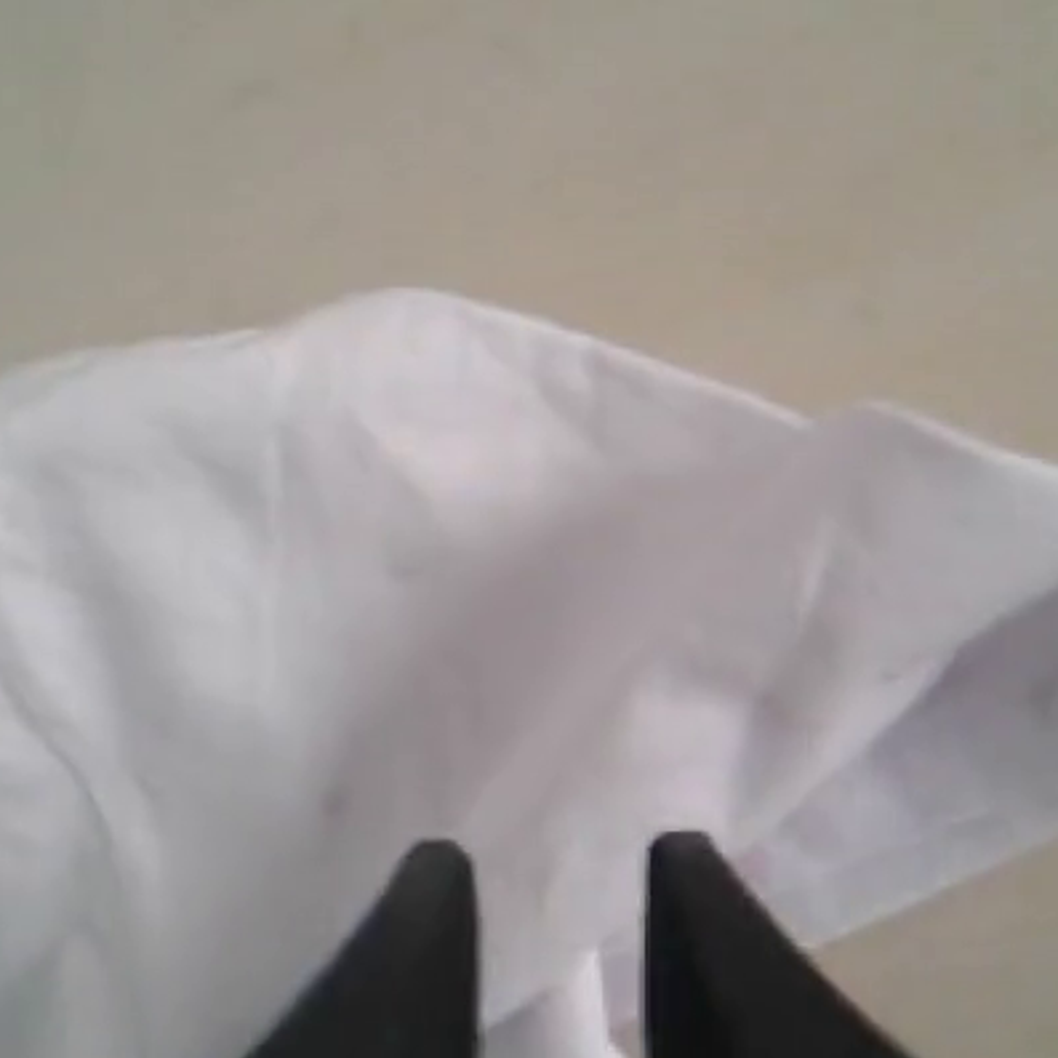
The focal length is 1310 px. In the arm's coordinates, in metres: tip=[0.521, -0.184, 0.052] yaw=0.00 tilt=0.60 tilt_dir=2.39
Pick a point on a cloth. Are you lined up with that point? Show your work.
Cloth: at (99, 678)
Spot straight below the gripper: (734, 862)
Error right in the picture ~ -0.093 m
Error up in the picture ~ 0.021 m
Picture right, in the arm's axes = (cos(yaw), sin(yaw)) = (cos(0.00), sin(0.00)) = (1.000, 0.000)
Picture up, in the arm's axes = (-sin(yaw), cos(yaw)) = (0.000, 1.000)
Move = error right * picture right + error up * picture up = -0.093 * (1.000, 0.000) + 0.021 * (0.000, 1.000) = (-0.093, 0.021) m
Target = tip + move = (0.521, -0.184) + (-0.093, 0.021) = (0.428, -0.163) m
Distance to move = sqrt((-0.093)**2 + 0.021**2) = 0.095 m
Lined up (within 0.02 m)? 0.095 >= 0.02, so no
